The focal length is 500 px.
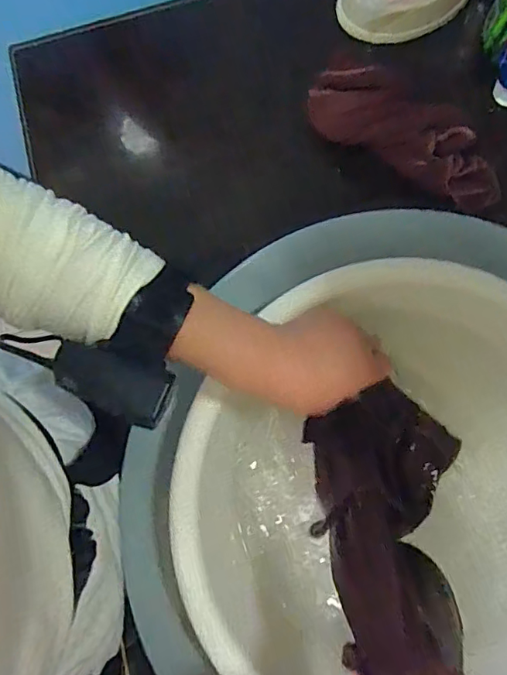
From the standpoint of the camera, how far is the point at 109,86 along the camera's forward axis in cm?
68.0

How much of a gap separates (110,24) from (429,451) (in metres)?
0.584

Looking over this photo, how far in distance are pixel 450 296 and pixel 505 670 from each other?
0.306m

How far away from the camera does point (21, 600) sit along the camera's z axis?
29.5cm

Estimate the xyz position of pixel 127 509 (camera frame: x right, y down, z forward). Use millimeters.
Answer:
(-99, 141, 461)

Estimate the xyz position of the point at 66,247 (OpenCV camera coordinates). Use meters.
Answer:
(-0.104, -0.056, 0.306)

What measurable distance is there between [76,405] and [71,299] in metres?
0.167

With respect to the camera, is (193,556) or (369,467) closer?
(193,556)

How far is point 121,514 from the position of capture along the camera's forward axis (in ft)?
1.510

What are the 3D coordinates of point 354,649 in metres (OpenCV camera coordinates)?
(0.068, 0.191, 0.327)

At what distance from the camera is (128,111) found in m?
0.725

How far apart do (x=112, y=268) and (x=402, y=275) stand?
0.228 m

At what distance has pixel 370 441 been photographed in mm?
474

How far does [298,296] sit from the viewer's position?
1.364ft

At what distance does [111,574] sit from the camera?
1.359 ft

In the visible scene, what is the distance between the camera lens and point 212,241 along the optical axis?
887 millimetres

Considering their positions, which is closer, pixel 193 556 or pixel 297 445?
pixel 193 556

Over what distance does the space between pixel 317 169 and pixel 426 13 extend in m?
0.352

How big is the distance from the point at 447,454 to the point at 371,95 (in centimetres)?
33.6

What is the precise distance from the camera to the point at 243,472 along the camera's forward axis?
0.489 metres
